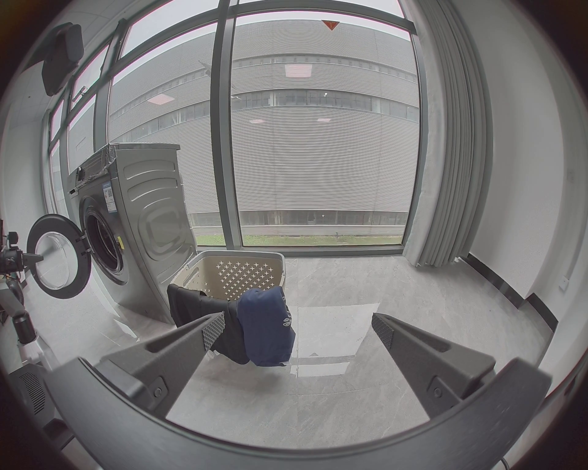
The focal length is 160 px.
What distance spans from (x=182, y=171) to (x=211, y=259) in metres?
0.884

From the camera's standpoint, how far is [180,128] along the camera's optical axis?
0.895 metres

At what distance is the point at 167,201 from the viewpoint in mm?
615

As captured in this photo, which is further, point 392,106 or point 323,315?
point 392,106

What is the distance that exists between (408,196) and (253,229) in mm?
1312

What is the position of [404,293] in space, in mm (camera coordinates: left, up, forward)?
(-673, -359, 816)

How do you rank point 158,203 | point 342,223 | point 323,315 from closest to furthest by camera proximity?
1. point 158,203
2. point 323,315
3. point 342,223

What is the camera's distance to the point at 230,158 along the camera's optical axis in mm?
1005

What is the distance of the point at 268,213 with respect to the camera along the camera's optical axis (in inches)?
47.03

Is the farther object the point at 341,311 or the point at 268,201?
the point at 268,201

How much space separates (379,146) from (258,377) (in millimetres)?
1488

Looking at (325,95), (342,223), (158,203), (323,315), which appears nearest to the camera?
(158,203)

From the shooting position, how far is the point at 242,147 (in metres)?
0.992

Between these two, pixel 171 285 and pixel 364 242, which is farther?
pixel 364 242

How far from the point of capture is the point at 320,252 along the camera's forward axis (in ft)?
4.077

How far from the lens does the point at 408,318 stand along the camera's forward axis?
655 mm

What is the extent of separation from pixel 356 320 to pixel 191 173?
4.753 ft

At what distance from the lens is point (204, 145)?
3.150 ft

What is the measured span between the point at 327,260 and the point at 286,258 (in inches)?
12.45

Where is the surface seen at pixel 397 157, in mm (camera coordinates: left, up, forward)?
(-779, 591, 1004)

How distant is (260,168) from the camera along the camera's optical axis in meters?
1.057

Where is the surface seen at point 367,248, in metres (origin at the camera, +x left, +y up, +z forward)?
(-0.616, -0.117, 1.256)

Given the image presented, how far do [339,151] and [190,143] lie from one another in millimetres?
1089
